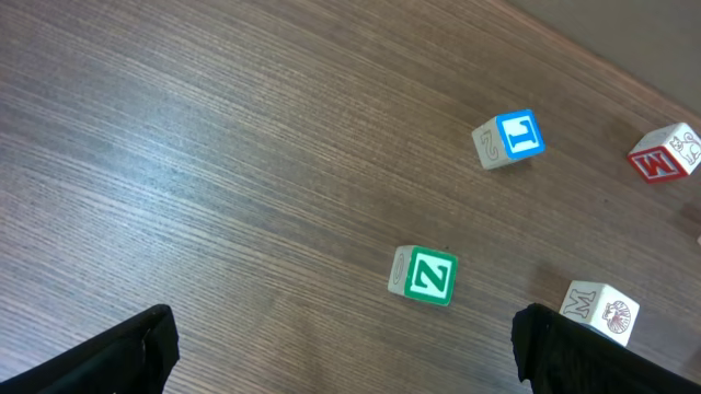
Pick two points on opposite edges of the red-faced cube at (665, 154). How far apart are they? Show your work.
Physical size ≈ 3.9 cm
Edges: (658, 131), (674, 178)
Apparent size = √((674 − 658)² + (178 − 131)²) = 50 px
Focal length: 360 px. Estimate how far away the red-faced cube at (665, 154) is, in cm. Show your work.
Depth = focal length × physical size ÷ apparent size = 360 × 3.9 ÷ 50 = 28.1 cm
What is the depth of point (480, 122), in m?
0.272
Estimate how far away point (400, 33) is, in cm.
27.3
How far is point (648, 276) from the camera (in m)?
0.276
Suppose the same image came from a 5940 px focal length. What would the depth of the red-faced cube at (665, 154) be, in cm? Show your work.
Depth = focal length × physical size ÷ apparent size = 5940 × 3.9 ÷ 50 = 463.3 cm
